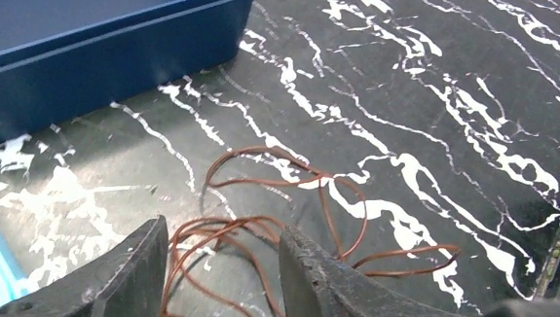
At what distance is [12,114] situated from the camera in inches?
7.76

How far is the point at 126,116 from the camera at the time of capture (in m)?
0.239

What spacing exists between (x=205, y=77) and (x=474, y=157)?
0.619 ft

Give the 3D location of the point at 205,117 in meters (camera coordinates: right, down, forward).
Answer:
(-0.046, -0.025, 0.255)

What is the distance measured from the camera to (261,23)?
12.17 inches

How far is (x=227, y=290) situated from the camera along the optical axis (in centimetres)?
20.7

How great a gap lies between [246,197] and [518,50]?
0.280m

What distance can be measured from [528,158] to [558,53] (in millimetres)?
131

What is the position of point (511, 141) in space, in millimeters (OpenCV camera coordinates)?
(163, -11, 321)

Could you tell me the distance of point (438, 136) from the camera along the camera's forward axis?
30.3cm

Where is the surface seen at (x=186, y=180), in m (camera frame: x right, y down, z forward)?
(-0.052, 0.012, 0.231)

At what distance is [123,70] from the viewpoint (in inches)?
8.82

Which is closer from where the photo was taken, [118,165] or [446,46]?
[118,165]

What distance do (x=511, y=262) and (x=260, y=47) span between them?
0.687ft

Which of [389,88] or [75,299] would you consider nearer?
[75,299]

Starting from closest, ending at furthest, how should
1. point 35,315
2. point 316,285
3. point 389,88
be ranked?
point 35,315 → point 316,285 → point 389,88

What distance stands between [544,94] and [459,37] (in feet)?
0.259

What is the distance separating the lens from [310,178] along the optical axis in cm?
25.5

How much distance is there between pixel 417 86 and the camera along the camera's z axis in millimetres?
322

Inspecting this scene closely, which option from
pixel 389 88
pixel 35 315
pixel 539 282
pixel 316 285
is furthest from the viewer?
pixel 389 88

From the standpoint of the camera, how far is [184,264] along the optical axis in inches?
8.16

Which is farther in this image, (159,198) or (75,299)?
(159,198)

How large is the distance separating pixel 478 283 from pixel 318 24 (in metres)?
0.205
